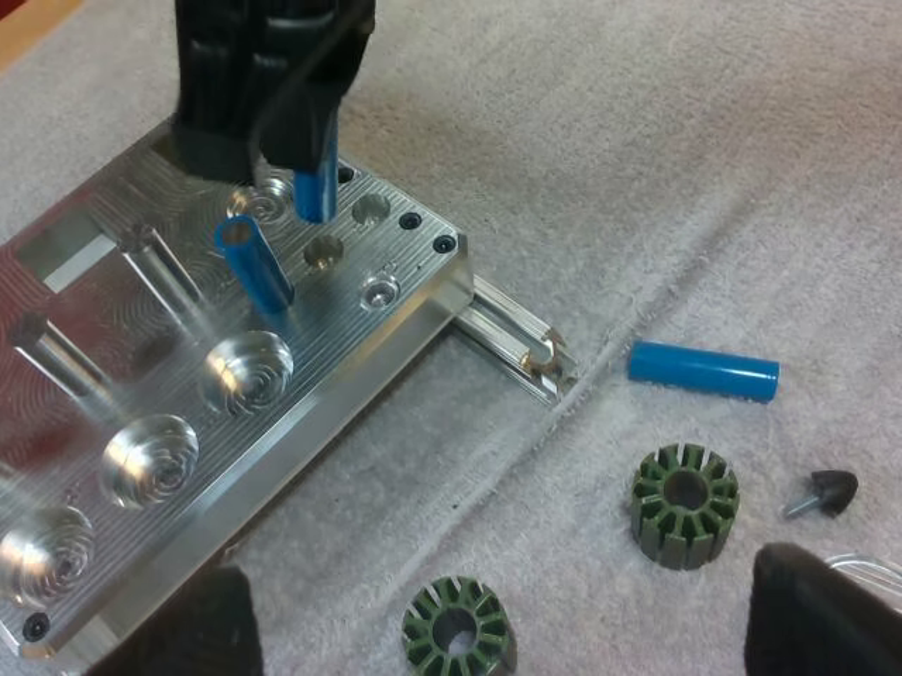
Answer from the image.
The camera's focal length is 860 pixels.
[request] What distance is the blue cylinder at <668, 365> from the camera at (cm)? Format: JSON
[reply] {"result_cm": 39.2}
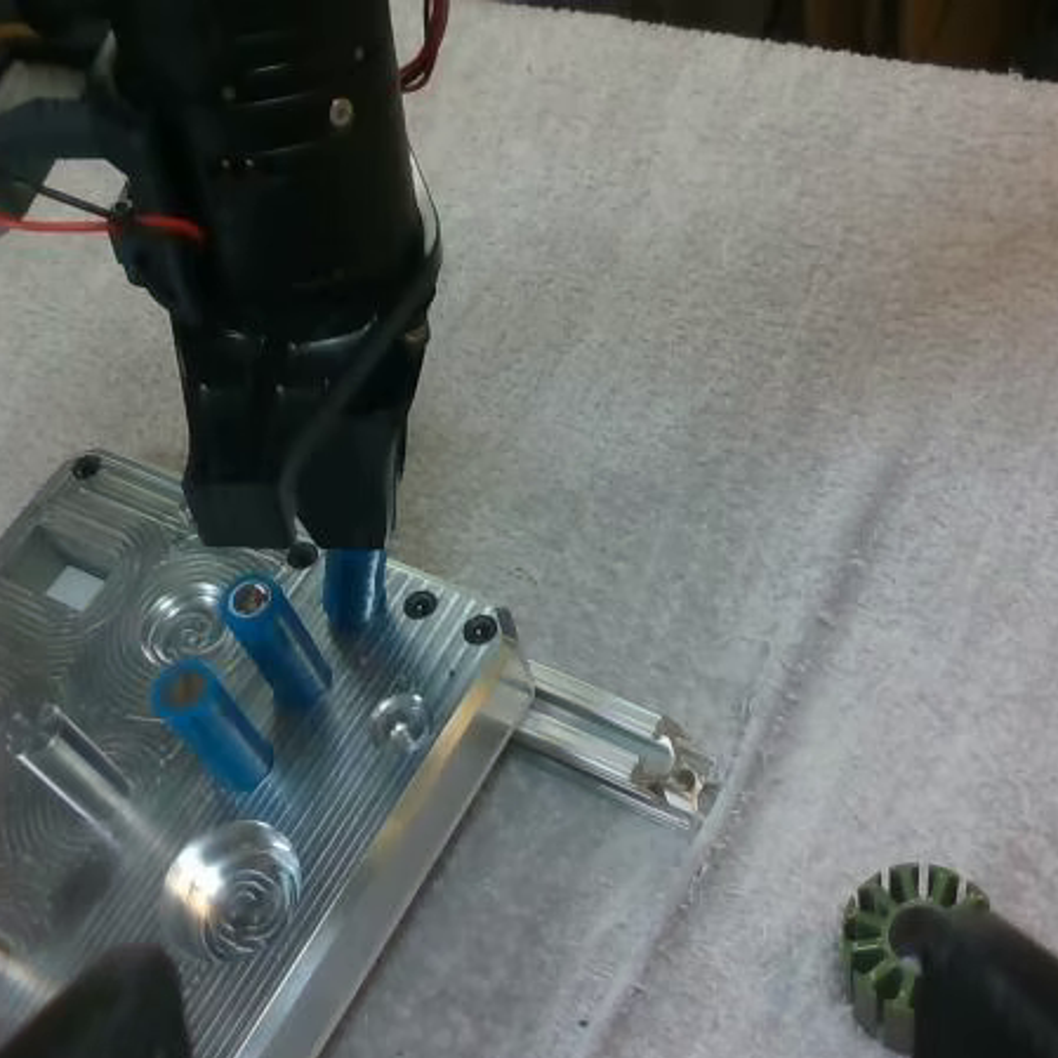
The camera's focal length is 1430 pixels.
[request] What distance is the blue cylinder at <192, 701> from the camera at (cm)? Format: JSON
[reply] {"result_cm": 38.0}
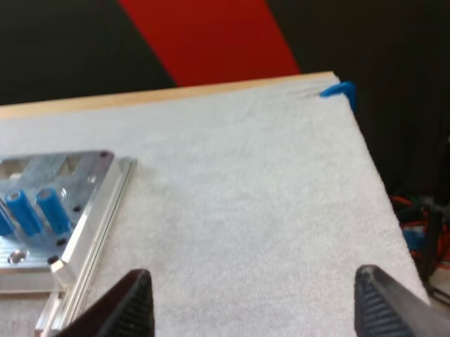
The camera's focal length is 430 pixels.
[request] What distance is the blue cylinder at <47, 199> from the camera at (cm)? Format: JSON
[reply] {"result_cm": 40.6}
